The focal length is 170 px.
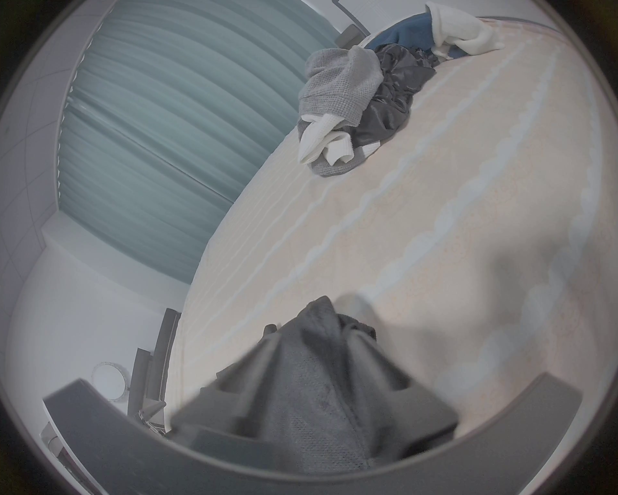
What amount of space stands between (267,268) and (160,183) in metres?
1.794

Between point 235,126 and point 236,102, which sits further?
point 235,126

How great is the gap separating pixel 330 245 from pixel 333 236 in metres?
0.010

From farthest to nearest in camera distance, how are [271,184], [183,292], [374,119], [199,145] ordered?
[183,292], [199,145], [271,184], [374,119]

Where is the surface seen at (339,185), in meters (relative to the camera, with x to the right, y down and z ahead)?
(0.040, -0.081, 0.211)

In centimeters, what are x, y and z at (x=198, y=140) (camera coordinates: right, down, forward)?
(-91.3, -88.6, 108.1)

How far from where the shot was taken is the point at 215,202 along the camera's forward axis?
1.487 m

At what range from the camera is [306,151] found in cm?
21.2

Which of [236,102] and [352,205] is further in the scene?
[236,102]

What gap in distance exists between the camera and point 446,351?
0.063 metres

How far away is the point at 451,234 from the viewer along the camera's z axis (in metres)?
0.088

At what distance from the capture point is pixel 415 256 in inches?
3.99

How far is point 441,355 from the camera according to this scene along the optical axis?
0.064m

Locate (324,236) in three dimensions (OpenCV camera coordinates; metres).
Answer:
(0.017, -0.012, 0.185)

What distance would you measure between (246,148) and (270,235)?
4.269 ft

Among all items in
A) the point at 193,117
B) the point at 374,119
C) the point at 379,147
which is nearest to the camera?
the point at 374,119

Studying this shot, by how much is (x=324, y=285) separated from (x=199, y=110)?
5.238 ft

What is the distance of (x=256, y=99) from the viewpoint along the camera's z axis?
3.194 ft

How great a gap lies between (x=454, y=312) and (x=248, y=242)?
0.398 m

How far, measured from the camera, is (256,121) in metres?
1.090

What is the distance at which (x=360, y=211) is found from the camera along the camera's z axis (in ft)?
0.527

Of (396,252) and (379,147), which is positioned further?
(379,147)

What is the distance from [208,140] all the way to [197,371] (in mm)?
1531
